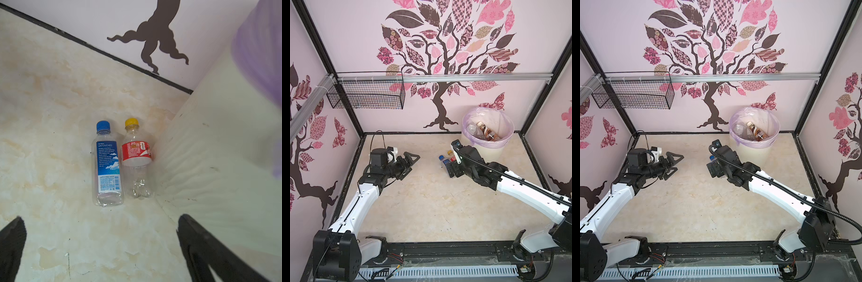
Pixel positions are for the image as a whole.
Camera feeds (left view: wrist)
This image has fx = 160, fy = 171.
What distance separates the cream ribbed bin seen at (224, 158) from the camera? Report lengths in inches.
Around 6.8 inches.

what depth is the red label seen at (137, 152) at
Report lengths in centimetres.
Close to 31.2 centimetres.

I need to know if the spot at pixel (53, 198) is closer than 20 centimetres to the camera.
no

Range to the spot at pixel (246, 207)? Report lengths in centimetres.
Its depth is about 17.5 centimetres.

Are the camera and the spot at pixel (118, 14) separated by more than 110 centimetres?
no

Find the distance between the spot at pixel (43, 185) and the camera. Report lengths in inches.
Roughly 11.1 inches from the viewpoint.

